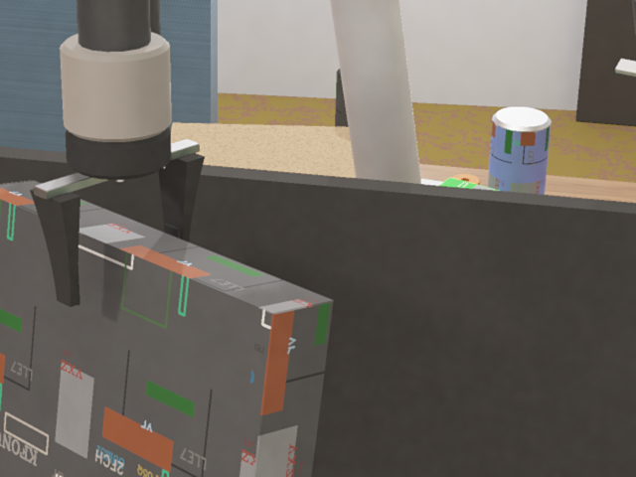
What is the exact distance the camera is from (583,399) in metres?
1.448

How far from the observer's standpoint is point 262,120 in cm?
446.8

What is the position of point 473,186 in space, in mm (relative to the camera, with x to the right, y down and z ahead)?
(171, -57, 1968)

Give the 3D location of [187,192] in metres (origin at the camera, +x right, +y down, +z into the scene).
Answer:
(-0.085, -0.030, 1.165)

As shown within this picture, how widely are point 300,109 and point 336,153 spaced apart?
2.540m

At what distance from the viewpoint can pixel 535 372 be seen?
1.444 metres

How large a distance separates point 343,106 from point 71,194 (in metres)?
1.037

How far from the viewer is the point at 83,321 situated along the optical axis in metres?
1.173

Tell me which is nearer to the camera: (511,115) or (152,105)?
(152,105)

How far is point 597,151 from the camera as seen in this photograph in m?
4.346

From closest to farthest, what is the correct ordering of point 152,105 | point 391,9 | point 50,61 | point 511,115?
1. point 152,105
2. point 391,9
3. point 511,115
4. point 50,61

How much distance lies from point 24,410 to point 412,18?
337.3cm

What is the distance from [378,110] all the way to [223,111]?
2978mm

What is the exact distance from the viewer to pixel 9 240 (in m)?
1.218

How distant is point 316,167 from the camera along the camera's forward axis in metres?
1.975

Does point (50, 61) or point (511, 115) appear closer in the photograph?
point (511, 115)

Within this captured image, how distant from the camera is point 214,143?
2028mm

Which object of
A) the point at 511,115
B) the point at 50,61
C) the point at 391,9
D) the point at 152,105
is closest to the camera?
the point at 152,105

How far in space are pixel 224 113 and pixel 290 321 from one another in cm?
346.6

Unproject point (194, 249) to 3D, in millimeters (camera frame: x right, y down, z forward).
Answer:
(-80, 7, 1156)

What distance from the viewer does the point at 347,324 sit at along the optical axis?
145.2 centimetres

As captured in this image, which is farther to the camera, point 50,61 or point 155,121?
point 50,61

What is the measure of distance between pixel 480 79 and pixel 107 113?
353.8cm
